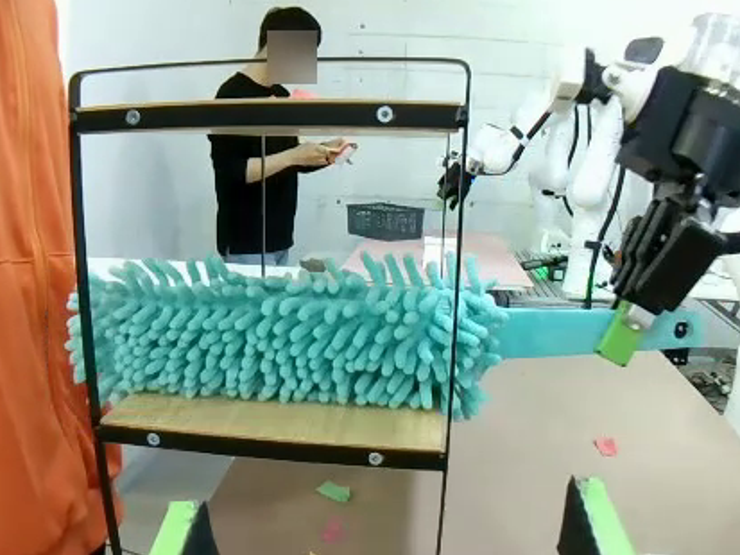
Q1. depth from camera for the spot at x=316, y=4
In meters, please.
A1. The depth is 3.433 meters.

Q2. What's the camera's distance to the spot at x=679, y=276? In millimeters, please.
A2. That's 339 millimeters.

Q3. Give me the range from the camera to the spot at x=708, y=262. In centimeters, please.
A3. Maybe 32.8 centimeters.

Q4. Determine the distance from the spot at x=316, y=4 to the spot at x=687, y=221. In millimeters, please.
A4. It's about 3484 millimeters.

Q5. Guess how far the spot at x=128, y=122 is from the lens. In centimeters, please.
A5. The camera is 31.3 centimeters from the spot at x=128, y=122.

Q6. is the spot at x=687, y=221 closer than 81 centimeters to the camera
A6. yes

